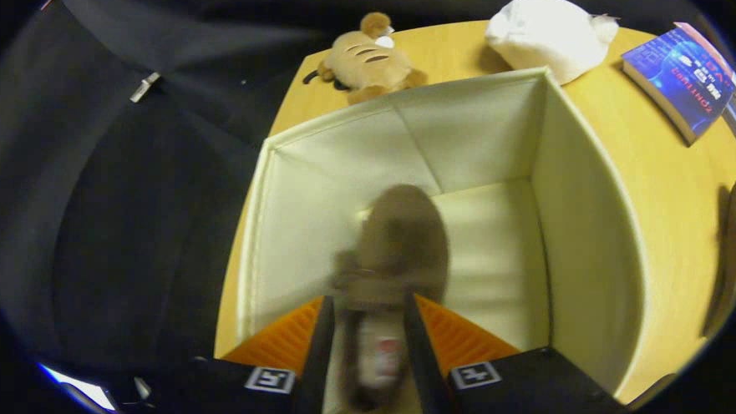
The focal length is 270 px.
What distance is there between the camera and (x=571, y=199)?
0.135m

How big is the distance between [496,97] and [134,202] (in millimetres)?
742

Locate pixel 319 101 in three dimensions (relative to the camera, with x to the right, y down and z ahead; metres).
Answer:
(-0.085, -0.211, 0.440)

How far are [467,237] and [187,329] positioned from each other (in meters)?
0.788

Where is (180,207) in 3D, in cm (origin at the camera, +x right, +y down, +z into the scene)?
(-49.3, 0.9, 60.0)

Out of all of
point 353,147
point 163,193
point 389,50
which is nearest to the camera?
point 353,147

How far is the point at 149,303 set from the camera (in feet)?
1.636

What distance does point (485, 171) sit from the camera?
0.227 metres

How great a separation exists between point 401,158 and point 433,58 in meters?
0.288

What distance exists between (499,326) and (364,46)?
0.440 metres

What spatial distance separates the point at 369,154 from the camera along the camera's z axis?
212 mm

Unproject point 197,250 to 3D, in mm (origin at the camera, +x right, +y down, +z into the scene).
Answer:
(-465, 144, 639)

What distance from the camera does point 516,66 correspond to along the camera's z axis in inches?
10.12

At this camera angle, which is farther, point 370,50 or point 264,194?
point 370,50

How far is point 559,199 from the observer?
0.514 ft

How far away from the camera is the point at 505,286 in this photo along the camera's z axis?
0.206 m

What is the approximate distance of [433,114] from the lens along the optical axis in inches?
6.66

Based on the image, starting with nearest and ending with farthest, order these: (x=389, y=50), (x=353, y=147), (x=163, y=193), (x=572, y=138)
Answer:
(x=572, y=138)
(x=353, y=147)
(x=389, y=50)
(x=163, y=193)

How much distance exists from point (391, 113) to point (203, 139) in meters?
0.690

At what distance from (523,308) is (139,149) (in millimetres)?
806

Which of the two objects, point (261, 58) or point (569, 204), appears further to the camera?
point (261, 58)

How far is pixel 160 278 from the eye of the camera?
1.770 feet

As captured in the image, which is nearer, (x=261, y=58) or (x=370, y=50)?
(x=370, y=50)
